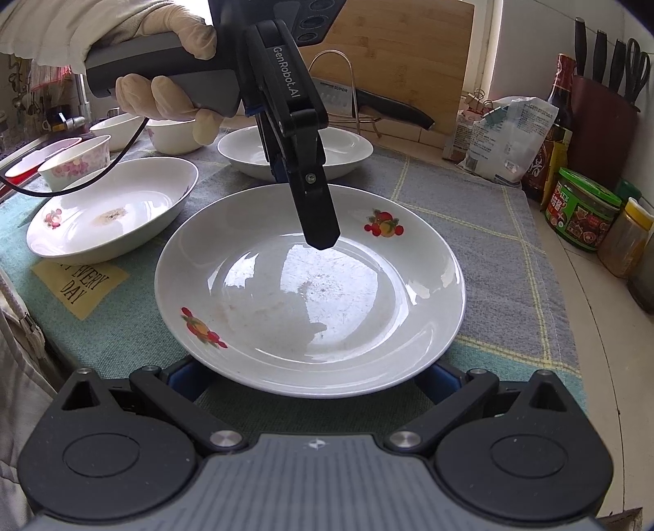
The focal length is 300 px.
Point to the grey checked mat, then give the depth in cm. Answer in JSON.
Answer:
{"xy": [470, 204], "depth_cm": 31.2}

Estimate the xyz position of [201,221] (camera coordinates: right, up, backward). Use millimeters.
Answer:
(-73, 37, -179)

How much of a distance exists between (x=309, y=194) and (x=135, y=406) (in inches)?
4.55

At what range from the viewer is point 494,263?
231 mm

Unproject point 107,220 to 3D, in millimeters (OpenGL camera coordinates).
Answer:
(-200, 57, -236)

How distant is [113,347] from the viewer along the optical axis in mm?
146

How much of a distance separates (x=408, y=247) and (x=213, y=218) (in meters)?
0.13

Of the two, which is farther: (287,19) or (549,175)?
(549,175)

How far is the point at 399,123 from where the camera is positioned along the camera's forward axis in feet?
1.58

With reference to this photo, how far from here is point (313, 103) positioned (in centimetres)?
10.8

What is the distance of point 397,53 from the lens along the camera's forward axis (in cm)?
35.8

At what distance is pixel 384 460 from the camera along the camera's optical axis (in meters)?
0.05

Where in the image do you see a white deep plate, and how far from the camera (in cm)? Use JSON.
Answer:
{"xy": [311, 286], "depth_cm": 17.6}

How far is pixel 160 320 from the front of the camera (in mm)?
166

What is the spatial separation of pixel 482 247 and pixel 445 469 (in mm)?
249

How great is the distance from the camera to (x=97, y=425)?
0.05 meters

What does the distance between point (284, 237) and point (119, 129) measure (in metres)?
0.41

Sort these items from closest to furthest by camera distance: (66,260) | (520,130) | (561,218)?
1. (66,260)
2. (561,218)
3. (520,130)

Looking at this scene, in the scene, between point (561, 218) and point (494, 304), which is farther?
point (561, 218)
